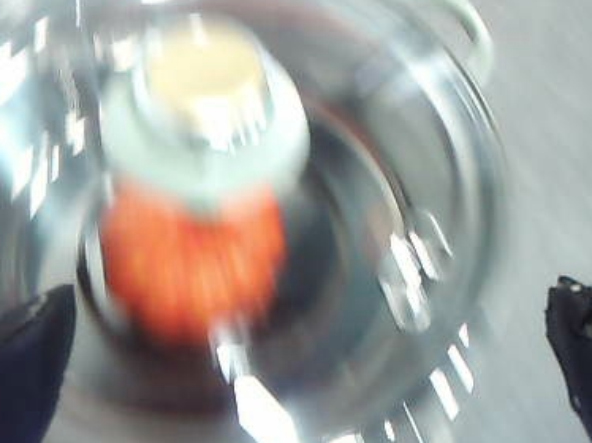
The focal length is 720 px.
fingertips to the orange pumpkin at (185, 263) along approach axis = 0.15 metres
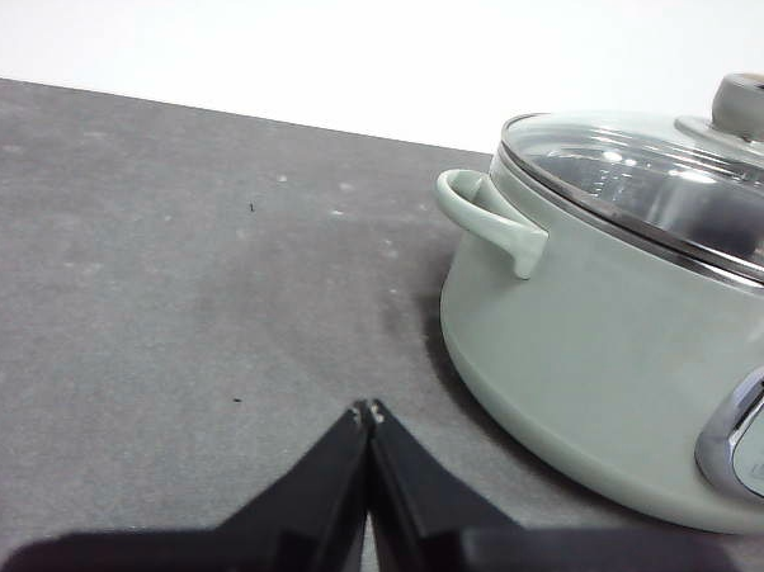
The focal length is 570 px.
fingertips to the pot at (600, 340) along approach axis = 0.11 metres
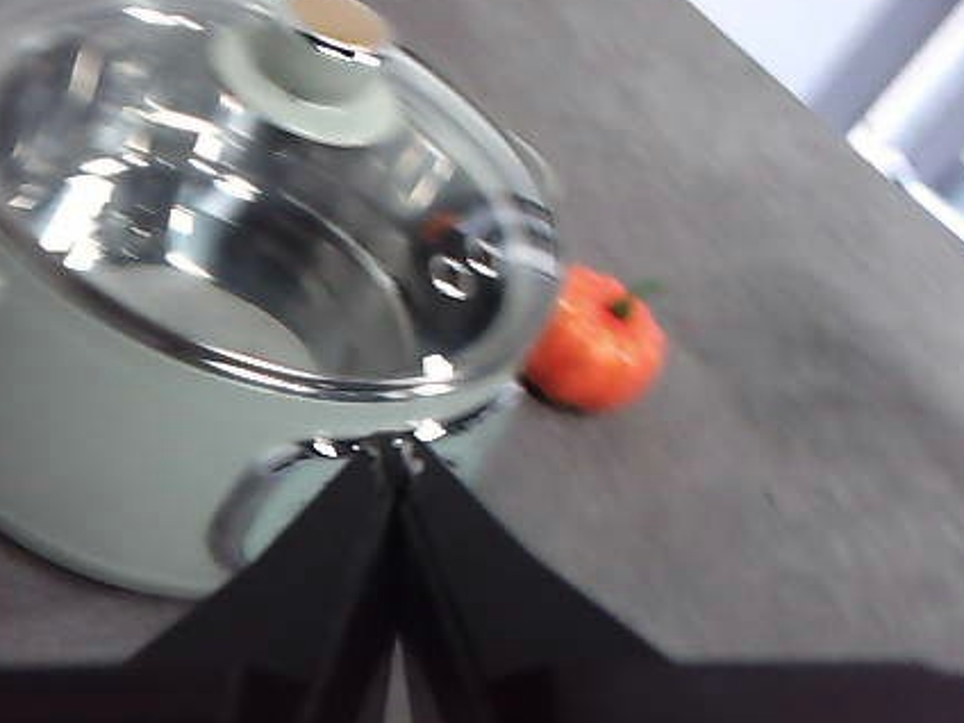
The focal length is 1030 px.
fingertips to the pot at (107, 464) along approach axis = 0.17 metres
